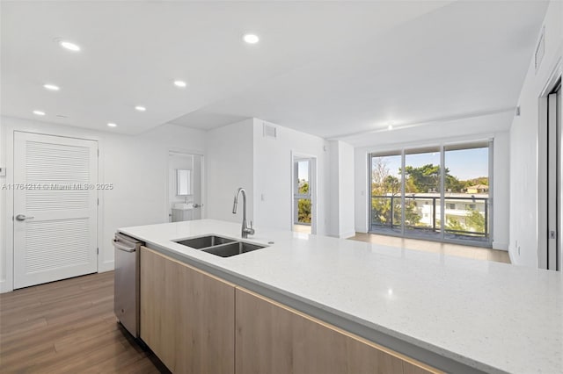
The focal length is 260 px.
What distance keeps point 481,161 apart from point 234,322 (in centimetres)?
646

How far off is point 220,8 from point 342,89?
2091 mm

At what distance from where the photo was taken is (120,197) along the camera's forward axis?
4.20 m

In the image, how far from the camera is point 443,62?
2520mm

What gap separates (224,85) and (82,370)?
245cm

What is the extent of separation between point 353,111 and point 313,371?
3810mm

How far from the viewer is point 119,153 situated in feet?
13.8

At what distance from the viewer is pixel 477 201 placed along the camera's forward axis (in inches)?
224

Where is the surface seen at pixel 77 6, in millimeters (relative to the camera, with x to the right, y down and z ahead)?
(-1056, -938, 1351)

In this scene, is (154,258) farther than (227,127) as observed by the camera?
No

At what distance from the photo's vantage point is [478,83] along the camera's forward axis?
3023 millimetres

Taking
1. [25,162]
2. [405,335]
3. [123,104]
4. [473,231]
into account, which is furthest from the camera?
[473,231]

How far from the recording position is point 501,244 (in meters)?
5.31

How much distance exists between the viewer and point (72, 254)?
149 inches

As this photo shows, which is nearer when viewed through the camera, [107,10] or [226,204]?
[107,10]

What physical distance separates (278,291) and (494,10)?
2.34 meters

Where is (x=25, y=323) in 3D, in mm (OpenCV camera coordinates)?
(-2436, 1304, 2482)

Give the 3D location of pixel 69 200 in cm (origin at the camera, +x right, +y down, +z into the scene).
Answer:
(-305, 20, 375)

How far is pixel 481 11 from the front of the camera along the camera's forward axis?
181 centimetres

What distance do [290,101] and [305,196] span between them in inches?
157

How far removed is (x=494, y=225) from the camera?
17.7ft

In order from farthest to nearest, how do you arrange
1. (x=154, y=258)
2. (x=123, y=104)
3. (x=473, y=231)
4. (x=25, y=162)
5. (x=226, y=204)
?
1. (x=473, y=231)
2. (x=226, y=204)
3. (x=25, y=162)
4. (x=123, y=104)
5. (x=154, y=258)
